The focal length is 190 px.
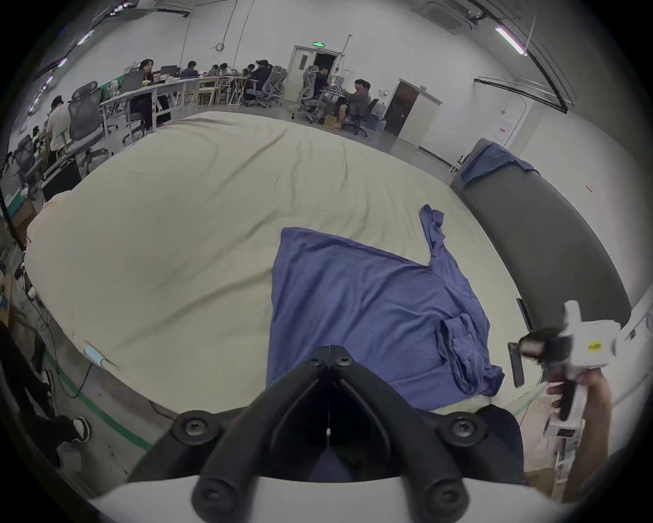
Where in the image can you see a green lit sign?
(320,44)

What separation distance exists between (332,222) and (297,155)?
0.406 meters

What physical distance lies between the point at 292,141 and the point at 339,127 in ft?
11.580

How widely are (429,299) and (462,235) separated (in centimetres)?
52.3

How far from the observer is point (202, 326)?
0.236m

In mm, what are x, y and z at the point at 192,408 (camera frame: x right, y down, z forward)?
(-174, 190, 161)

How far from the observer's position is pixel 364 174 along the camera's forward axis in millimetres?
747

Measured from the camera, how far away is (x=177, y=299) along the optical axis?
0.244 meters

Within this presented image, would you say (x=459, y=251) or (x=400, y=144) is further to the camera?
(x=400, y=144)

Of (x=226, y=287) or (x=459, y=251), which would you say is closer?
(x=226, y=287)

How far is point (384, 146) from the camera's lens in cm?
386.2

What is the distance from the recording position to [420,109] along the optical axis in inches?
188.85

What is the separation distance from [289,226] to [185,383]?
0.354 m

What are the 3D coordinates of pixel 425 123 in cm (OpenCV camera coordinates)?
(352.8, -493.4, 518.2)

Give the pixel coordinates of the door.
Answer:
[300, 63]

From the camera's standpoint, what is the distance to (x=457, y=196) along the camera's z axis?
115.1 cm

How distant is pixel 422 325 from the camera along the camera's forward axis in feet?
1.157

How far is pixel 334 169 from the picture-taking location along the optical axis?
68.6 centimetres

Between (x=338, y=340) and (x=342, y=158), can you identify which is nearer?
(x=338, y=340)

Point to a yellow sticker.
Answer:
(593, 348)
